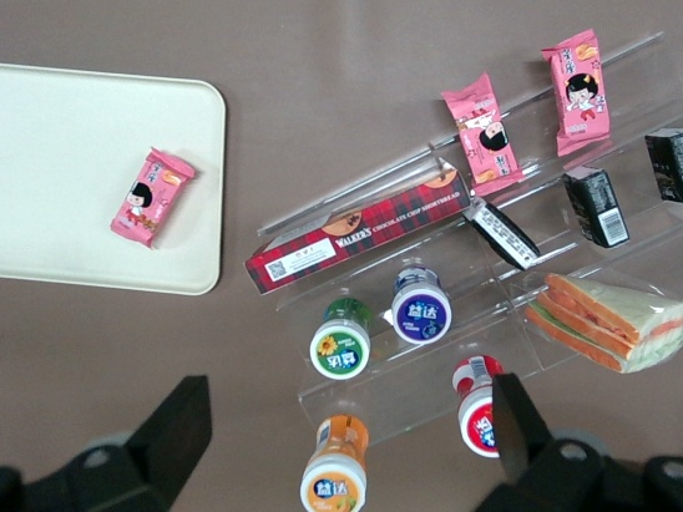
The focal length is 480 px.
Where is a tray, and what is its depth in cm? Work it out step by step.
Position in the image: (69, 135)
Edge pixels: (90, 285), (108, 74)
Apparent size = sqrt((108 - 90)^2 + (285 - 74)^2) = 212 px
Actual size ≈ 26.8 cm
Distance from the camera = focal length * actual size / apparent size = 480 * 26.8 / 212 = 60.7 cm
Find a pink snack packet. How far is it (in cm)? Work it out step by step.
Position in the image: (162, 176)
Edge pixels: (131, 239), (175, 157)
Apparent size = sqrt((175 - 131)^2 + (239 - 157)^2) = 93 px
Actual size ≈ 11.3 cm
Distance from the camera = focal length * actual size / apparent size = 480 * 11.3 / 93 = 58.3 cm
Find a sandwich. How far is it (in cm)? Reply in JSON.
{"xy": [627, 330], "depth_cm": 35.1}
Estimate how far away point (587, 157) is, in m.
0.57
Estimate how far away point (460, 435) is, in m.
0.64
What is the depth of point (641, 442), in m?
0.64
